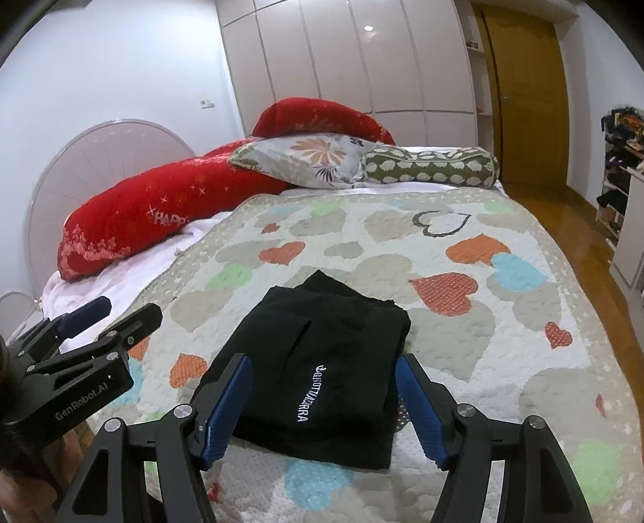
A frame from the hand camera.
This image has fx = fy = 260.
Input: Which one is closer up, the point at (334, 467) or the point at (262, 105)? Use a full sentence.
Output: Comparing the point at (334, 467) and the point at (262, 105), the smaller distance from the camera belongs to the point at (334, 467).
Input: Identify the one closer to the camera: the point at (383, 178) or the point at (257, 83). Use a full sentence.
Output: Between the point at (383, 178) and the point at (257, 83), the one that comes first in depth is the point at (383, 178).
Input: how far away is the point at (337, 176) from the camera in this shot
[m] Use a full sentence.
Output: The point at (337, 176) lies at roughly 0.778 m from the camera.
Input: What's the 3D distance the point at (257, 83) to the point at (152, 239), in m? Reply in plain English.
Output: Straight-line distance, the point at (257, 83) to the point at (152, 239): 2.051 m.
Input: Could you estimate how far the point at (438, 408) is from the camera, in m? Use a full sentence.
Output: Measured from the camera, the point at (438, 408) is 0.073 m away.
